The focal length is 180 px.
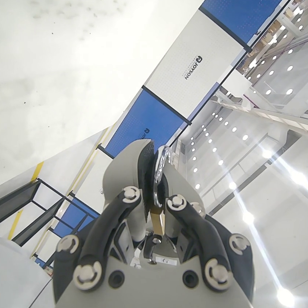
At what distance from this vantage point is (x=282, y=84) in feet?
26.608

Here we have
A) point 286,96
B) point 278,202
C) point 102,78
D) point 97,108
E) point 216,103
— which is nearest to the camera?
point 102,78

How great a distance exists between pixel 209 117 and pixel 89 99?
1095.9 centimetres

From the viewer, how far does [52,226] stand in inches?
209.73

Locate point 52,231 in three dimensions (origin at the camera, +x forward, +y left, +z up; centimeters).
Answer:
(535.8, 319.8, -243.3)

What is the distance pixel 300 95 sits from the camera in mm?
6968

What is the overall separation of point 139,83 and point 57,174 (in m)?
2.725

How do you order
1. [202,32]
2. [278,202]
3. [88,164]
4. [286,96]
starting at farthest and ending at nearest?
[286,96]
[278,202]
[88,164]
[202,32]

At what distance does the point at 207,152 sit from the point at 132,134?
7470 millimetres

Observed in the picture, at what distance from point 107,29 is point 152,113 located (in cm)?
313.5

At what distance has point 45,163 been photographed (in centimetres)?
215.2

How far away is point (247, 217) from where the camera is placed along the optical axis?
7.747 m

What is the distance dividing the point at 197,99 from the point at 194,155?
7.587 meters

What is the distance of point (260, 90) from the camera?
894.7cm

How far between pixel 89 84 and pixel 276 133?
9.807 meters

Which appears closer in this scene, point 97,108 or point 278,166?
point 97,108

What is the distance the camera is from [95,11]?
0.189m

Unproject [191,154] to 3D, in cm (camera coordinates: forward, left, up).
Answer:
(1052.7, -228.6, 1.2)

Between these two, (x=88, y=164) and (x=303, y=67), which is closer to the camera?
(x=88, y=164)

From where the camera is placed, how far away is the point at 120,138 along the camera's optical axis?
3661 millimetres

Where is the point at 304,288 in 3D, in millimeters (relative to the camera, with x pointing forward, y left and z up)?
(5490, -5403, -4800)

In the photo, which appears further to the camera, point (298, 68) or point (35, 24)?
point (298, 68)

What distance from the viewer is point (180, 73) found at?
295.2 cm
